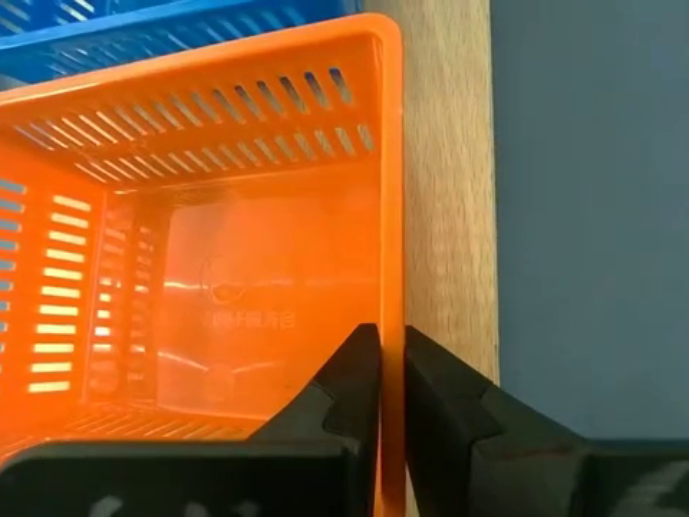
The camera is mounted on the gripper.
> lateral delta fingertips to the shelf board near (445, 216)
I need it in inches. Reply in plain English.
The lateral offset of the shelf board near (445, 216) from the gripper fingertips is 1.0 inches right.
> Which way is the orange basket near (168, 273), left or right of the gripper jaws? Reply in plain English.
To reach the orange basket near (168, 273), the hand has to go left.
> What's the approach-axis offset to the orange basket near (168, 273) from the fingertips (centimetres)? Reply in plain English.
The approach depth from the fingertips to the orange basket near (168, 273) is about 8.2 centimetres.
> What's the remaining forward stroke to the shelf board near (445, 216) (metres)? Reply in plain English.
The approach depth from the fingertips to the shelf board near (445, 216) is about 0.059 metres.
